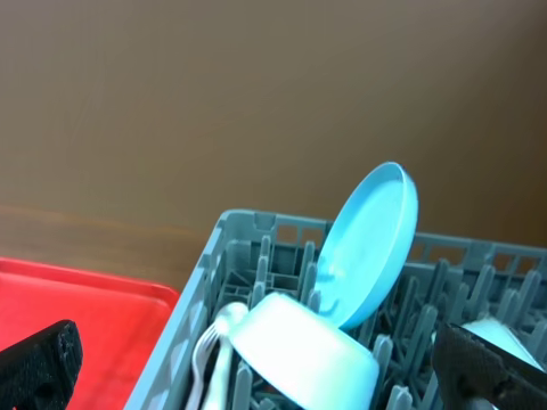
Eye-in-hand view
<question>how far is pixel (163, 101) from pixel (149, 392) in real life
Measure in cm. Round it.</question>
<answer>Just about 47 centimeters.</answer>
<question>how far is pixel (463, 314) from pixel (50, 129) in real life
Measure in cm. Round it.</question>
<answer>Just about 68 centimeters.</answer>
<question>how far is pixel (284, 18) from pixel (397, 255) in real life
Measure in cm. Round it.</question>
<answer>Just about 39 centimeters.</answer>
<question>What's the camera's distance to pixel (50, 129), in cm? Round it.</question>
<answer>Roughly 60 centimeters.</answer>
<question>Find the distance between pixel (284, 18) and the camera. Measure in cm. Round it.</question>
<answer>The depth is 53 centimeters.</answer>
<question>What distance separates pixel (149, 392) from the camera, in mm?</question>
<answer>210 millimeters, roughly.</answer>
